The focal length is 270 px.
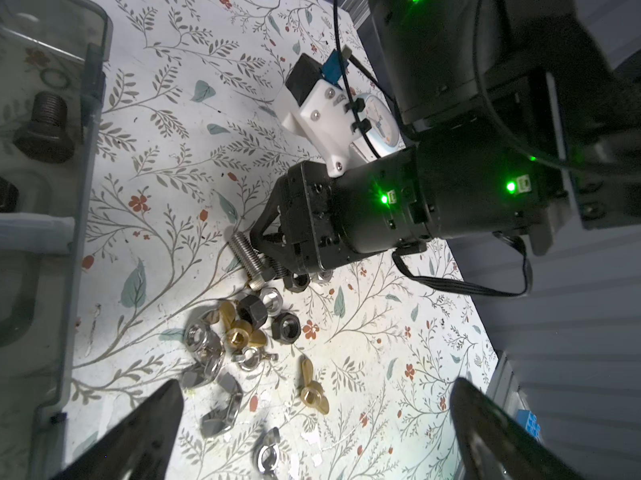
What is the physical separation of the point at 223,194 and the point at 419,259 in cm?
32.5

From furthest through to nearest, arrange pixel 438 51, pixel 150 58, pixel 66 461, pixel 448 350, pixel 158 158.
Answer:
pixel 448 350, pixel 150 58, pixel 158 158, pixel 66 461, pixel 438 51

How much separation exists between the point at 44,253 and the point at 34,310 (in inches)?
1.24

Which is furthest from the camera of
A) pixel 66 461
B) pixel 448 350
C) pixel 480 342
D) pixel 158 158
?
pixel 480 342

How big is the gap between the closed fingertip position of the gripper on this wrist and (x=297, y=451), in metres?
0.177

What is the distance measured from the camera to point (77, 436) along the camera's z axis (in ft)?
0.490

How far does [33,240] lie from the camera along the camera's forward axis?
0.140 meters

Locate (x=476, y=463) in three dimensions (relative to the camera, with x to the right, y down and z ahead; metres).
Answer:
(0.047, 0.063, 0.082)

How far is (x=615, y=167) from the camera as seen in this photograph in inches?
3.70

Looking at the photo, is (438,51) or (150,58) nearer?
(438,51)

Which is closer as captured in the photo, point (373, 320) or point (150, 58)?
point (150, 58)

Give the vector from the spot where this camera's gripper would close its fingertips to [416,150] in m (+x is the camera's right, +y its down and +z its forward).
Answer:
(0.055, -0.097, 0.056)

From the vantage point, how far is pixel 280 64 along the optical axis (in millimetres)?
361

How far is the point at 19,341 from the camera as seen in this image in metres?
0.145

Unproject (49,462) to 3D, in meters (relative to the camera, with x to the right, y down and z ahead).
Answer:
(-0.114, 0.088, 0.112)

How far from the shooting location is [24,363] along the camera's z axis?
0.144 meters

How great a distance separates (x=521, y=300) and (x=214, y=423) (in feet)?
1.792

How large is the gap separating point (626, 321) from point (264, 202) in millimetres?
564

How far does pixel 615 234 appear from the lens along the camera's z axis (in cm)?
40.1

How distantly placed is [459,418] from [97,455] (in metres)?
0.102

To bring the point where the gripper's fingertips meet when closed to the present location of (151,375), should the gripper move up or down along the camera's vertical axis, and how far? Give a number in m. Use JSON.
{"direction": "down", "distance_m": 0.034}

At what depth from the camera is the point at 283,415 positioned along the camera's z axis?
8.94 inches

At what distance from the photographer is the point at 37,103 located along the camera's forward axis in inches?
6.54

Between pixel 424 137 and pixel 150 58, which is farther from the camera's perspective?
pixel 150 58

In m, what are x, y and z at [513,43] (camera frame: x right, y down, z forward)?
(0.077, -0.074, 0.110)

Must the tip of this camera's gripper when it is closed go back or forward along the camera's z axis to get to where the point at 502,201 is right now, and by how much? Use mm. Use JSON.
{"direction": "forward", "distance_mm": 34}

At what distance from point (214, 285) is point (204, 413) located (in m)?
0.087
